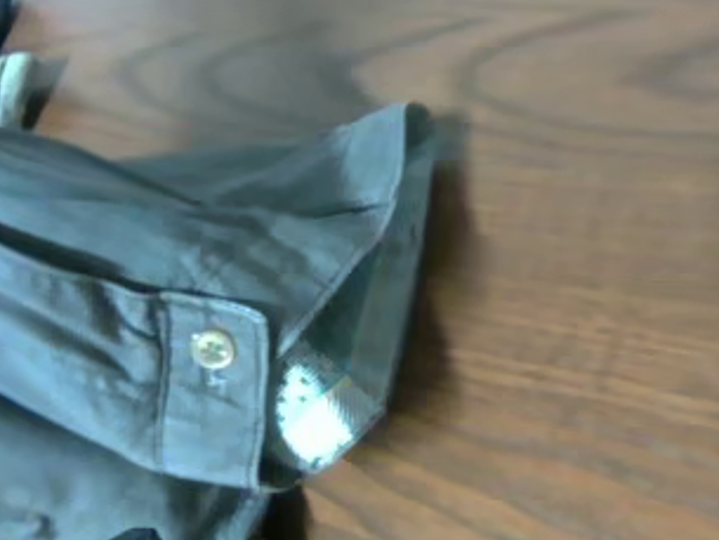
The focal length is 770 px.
- Find the distance between the spot at pixel (5,328) and the camera. (Unit: inches) Leave out the unit.
= 11.3
- Estimate depth: the spot at pixel (284,508). (Unit: inches) Leave out the unit.
= 13.8
- At what distance from the camera does the spot at pixel (451,83) appear? (Unit: inches) Leave out the unit.
= 16.6
- Is the spot at pixel (187,102) or is the spot at pixel (696,288) the farther one from the camera?
= spot at pixel (187,102)
- Could you tell me how far apart the spot at pixel (352,189) and the spot at pixel (5,328) really are? (Unit: inches) Leave out the unit.
= 5.8
- Find the distance between the spot at pixel (352,189) and the camera. (Unit: inches) Leave out the unit.
= 14.0
- How far does the camera sit from the spot at pixel (541,345)? (Unit: inches) Leave out the unit.
= 12.5
- Not the pixel distance, the real one: how far is the spot at pixel (284,508) from the spot at pixel (696,288)? (Unit: inches) Leave out the unit.
= 8.1
